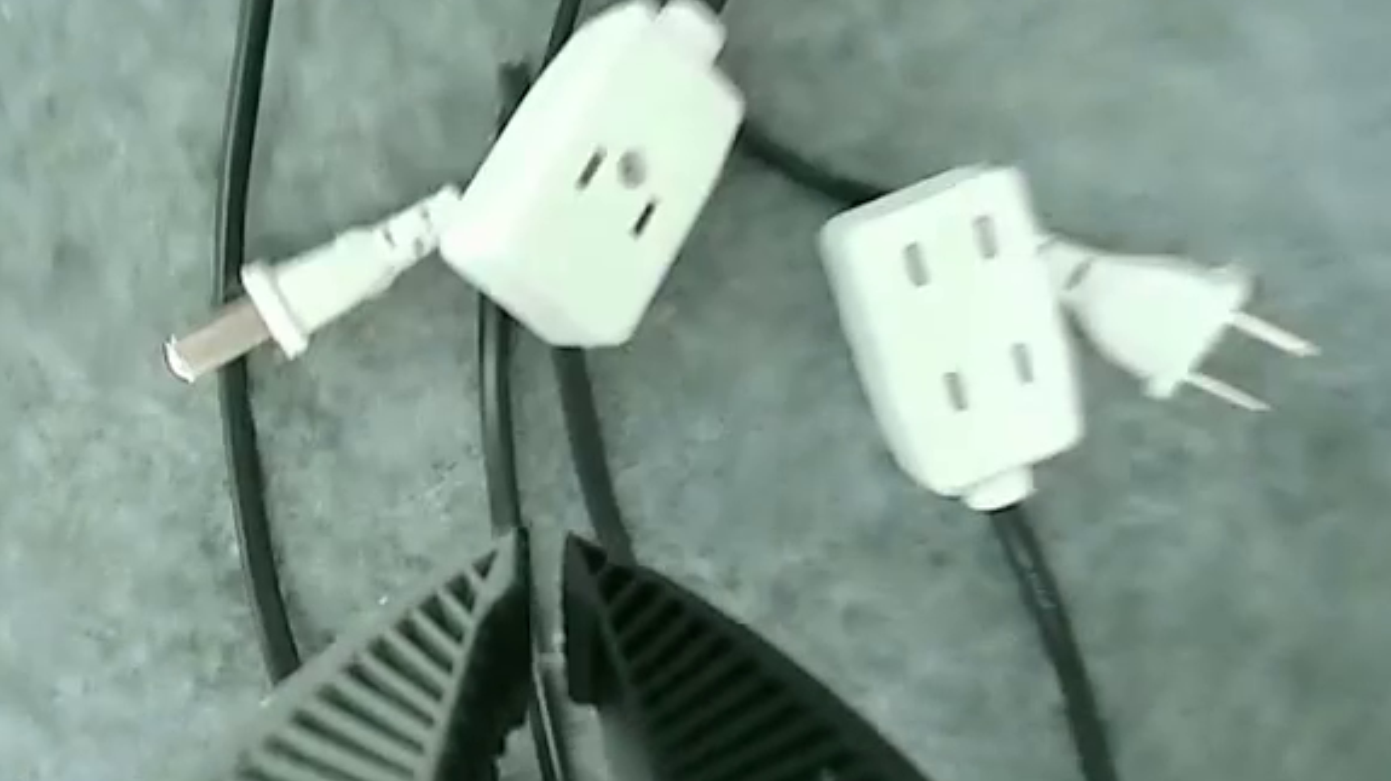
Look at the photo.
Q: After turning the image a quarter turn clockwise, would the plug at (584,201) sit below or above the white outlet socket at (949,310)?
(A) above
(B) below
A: A
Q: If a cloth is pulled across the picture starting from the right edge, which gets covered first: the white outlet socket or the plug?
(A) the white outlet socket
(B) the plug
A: A
